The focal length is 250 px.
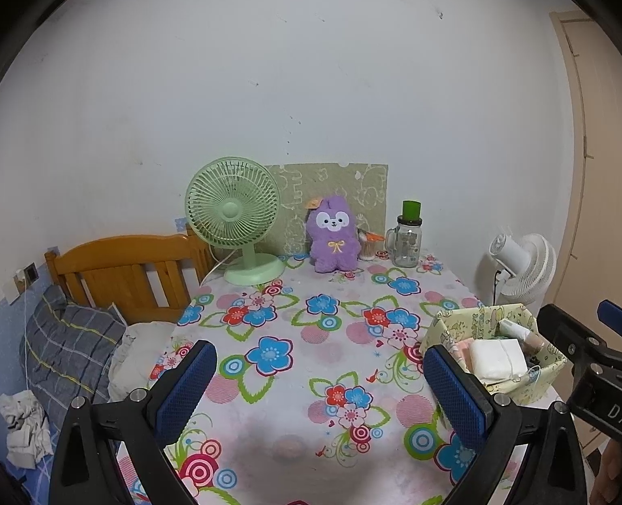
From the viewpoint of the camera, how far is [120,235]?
0.728m

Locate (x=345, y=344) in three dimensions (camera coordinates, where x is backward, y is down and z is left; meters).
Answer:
(-0.423, 0.164, -0.061)

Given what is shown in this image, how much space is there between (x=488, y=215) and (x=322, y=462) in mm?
974

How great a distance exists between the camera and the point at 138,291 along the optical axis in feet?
2.600

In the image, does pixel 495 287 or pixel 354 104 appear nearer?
pixel 354 104

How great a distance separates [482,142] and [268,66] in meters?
0.758

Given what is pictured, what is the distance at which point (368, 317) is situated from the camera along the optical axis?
49.0cm

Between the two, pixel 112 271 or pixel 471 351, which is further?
pixel 112 271

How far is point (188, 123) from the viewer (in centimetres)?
62.8

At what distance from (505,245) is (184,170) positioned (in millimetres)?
1079

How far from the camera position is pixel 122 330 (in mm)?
718

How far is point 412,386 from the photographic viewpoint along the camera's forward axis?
1.045 feet

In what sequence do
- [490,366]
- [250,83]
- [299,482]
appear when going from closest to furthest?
[299,482]
[490,366]
[250,83]

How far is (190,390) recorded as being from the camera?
7.9cm

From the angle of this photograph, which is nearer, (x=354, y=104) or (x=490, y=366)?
(x=490, y=366)

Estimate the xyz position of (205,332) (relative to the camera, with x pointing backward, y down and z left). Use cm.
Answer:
(-45.8, 15.9, 21.7)

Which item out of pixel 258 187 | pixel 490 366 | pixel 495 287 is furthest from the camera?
pixel 495 287

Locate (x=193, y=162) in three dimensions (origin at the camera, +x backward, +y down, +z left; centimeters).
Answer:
(-67.8, -28.3, 36.2)

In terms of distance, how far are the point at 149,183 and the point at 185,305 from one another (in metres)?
0.459

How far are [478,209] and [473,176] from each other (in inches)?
5.19

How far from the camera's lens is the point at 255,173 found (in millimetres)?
506

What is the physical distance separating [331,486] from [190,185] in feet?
1.934

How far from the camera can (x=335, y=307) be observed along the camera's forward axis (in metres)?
0.532
